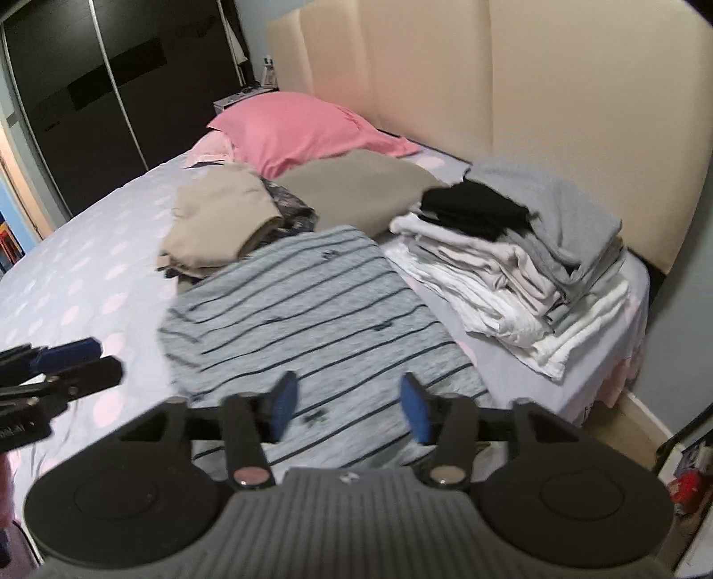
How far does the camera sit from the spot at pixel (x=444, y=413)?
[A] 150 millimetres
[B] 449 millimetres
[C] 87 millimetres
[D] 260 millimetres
C
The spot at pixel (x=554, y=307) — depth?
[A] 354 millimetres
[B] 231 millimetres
A
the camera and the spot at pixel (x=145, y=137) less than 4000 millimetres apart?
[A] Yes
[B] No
A
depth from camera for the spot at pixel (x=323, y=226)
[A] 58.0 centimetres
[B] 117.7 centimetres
A
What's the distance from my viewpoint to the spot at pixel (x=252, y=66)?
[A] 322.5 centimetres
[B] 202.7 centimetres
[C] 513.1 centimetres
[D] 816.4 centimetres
B
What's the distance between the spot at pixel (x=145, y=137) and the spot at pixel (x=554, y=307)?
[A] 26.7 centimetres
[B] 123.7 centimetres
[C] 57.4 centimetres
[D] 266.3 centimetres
D
